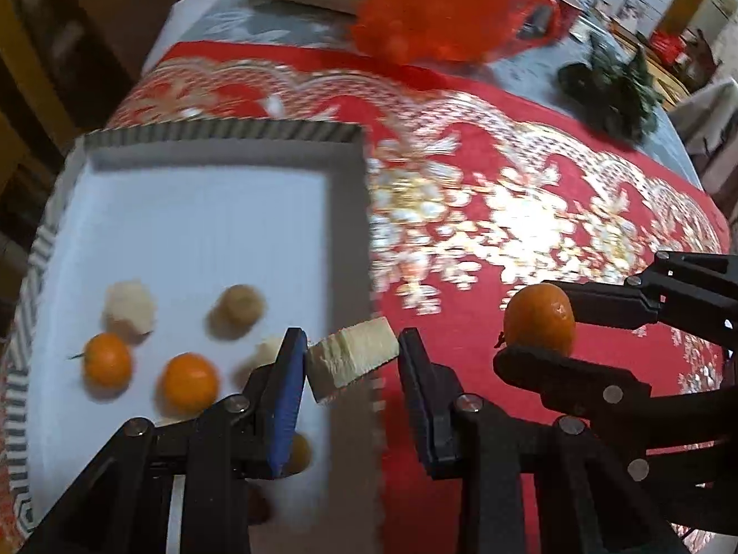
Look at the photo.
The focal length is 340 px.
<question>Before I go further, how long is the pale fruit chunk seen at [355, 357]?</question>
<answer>3.2 centimetres</answer>
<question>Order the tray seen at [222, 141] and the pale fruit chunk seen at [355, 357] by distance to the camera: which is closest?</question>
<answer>the pale fruit chunk</answer>
